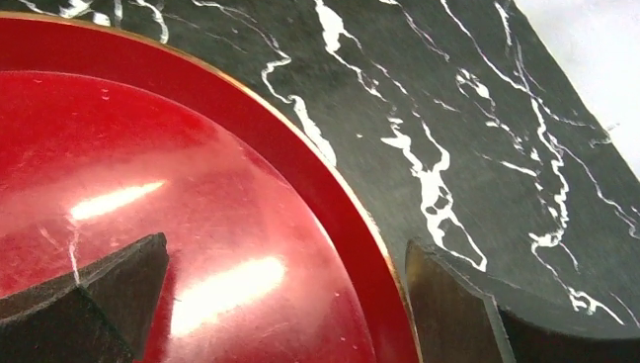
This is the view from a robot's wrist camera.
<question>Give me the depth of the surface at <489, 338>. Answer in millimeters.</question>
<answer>83</answer>
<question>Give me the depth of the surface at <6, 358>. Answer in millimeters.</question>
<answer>67</answer>
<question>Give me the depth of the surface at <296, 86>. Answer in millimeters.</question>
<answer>206</answer>
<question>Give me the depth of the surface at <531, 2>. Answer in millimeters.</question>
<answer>254</answer>
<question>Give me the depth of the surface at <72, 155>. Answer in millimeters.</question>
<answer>171</answer>
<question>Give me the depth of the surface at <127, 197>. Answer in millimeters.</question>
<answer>170</answer>
